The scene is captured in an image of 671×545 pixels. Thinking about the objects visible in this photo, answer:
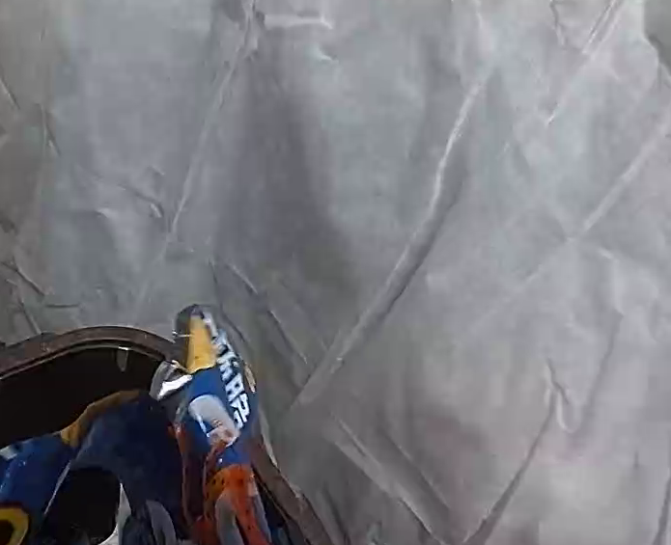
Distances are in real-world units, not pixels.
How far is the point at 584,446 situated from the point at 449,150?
0.535 ft

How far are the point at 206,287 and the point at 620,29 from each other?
33.6 cm

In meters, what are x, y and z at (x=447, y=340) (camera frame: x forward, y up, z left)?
(0.315, -0.034, -0.061)

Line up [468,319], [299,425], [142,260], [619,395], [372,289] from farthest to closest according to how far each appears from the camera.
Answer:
[142,260]
[299,425]
[372,289]
[468,319]
[619,395]

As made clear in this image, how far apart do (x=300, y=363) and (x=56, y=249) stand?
270mm

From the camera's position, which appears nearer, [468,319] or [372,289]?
[468,319]

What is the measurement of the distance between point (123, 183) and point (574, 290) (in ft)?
1.078

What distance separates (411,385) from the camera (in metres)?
0.330

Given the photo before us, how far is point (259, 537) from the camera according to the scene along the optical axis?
0.337 ft

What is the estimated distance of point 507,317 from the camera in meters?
0.296

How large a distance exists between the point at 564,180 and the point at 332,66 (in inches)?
5.39

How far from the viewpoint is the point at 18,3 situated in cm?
42.5

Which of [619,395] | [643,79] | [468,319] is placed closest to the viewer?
[643,79]

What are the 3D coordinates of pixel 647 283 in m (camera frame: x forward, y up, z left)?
(0.264, 0.002, -0.155)

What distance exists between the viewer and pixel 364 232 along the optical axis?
333 mm

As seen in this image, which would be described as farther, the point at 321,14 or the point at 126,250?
the point at 126,250

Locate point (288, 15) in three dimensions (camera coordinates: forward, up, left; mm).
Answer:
(327, 152, 19)

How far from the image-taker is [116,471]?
4.17 inches

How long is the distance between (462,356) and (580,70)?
16.0 cm

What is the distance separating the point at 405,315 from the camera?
327 millimetres

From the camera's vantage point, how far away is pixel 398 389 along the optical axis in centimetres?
33.7

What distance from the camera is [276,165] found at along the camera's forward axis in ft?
1.177

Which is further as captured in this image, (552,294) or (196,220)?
(196,220)
